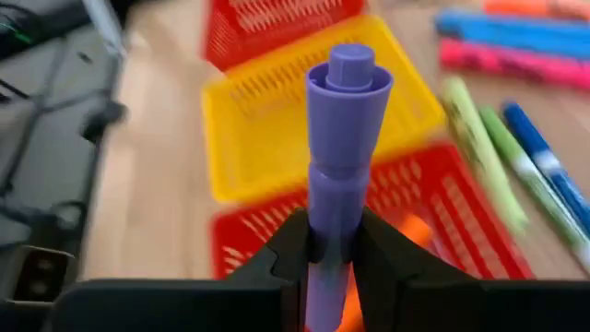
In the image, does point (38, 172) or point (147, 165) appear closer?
point (147, 165)

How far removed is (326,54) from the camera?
0.243m

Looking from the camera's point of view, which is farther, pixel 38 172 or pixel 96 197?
pixel 38 172

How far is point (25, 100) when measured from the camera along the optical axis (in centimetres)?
210.3

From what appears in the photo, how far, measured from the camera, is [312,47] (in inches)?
9.29

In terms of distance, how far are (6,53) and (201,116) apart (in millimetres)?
460

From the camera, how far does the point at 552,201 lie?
18.0 centimetres

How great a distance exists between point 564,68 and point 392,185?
15.6 centimetres

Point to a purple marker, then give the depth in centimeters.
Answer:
(340, 158), 7.0 centimeters

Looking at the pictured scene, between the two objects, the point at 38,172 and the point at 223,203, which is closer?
the point at 223,203

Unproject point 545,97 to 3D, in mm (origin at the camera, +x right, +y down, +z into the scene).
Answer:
(184, -52, 219)

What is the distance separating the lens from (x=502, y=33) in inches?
9.27

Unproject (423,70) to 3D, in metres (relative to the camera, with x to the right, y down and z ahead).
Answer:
(0.111, -0.085, 0.261)

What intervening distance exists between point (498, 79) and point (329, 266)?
0.231m

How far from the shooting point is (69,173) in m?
1.571

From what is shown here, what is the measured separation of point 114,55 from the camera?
422mm

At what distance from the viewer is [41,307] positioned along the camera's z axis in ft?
0.752
